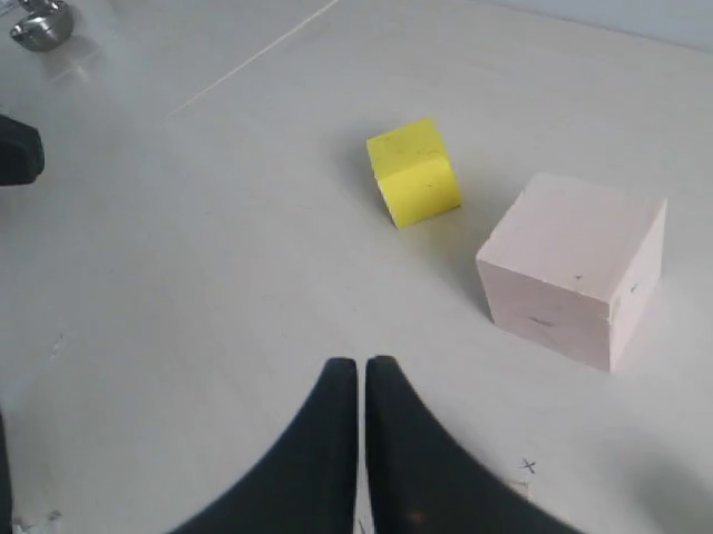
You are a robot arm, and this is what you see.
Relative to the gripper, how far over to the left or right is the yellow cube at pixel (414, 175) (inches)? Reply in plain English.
For the fingers to line up with the yellow cube at pixel (414, 175), the hand should shift 2.0 inches to the right.
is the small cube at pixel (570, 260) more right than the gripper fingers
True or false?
True.
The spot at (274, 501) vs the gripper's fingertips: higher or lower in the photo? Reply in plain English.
In the photo, the spot at (274, 501) appears lower than the gripper's fingertips.
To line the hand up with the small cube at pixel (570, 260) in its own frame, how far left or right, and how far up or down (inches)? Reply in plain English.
The sideways and vertical offset from the gripper's axis to the small cube at pixel (570, 260) is 4.8 inches to the right and 1.7 inches down.
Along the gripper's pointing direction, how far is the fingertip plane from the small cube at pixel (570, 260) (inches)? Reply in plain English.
The along-axis distance from the fingertips to the small cube at pixel (570, 260) works out to 7.3 inches.
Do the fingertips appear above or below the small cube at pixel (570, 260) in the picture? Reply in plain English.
In the picture, the fingertips are below the small cube at pixel (570, 260).
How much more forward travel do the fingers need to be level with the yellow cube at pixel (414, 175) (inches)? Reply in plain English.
Measured along the approach axis, the fingertips are short of the yellow cube at pixel (414, 175) by 13.4 inches.
